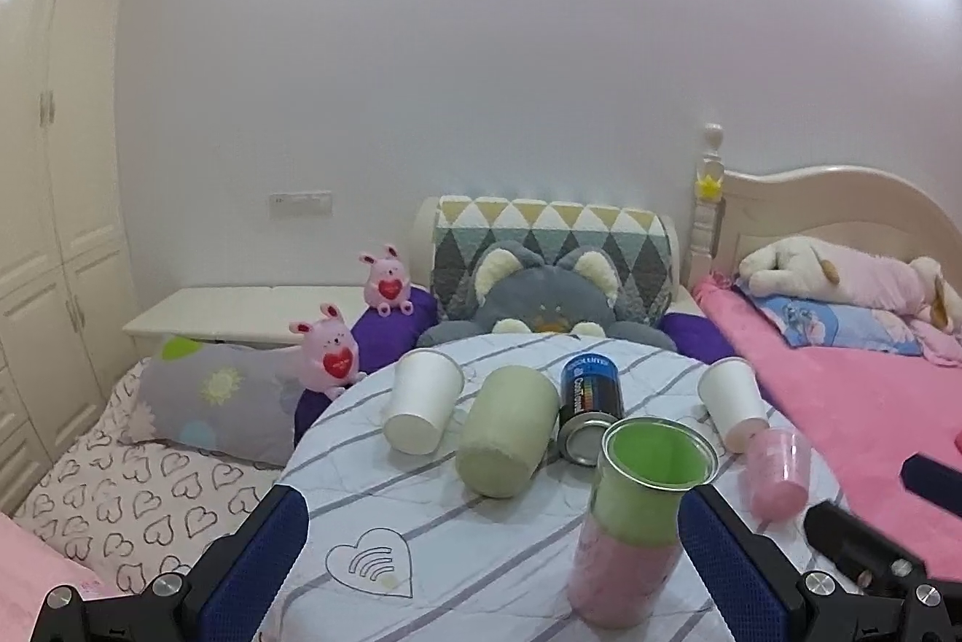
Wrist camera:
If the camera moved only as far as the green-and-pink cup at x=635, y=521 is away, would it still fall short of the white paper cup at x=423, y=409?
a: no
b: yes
b
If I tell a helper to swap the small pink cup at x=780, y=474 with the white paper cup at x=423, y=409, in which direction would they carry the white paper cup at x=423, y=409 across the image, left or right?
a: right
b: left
a
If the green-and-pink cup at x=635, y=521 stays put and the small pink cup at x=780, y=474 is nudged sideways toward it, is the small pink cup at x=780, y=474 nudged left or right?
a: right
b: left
b
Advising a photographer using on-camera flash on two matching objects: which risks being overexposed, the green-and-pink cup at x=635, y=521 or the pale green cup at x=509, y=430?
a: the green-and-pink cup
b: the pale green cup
a
